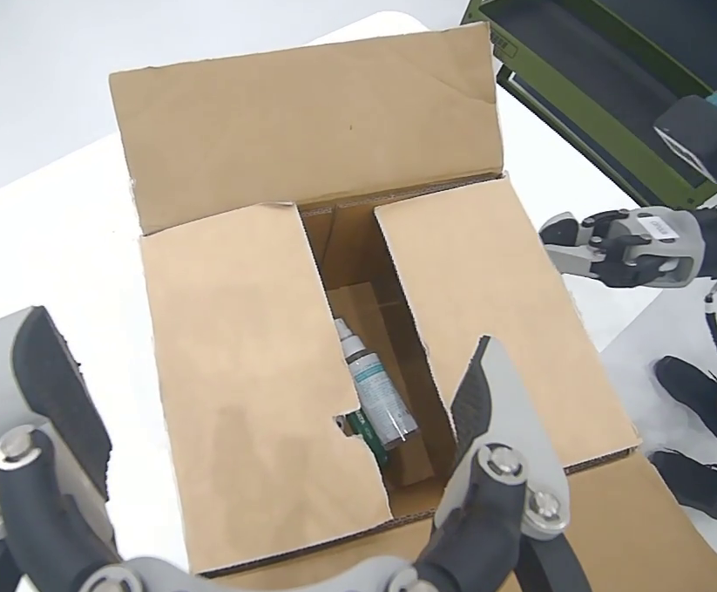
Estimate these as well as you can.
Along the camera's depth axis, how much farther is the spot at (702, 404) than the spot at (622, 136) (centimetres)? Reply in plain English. The spot at (702, 404) is farther by 27.0 cm.
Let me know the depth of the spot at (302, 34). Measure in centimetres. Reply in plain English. It's 165.1 cm away.
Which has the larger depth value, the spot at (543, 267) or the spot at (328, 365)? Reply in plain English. I think the spot at (543, 267).
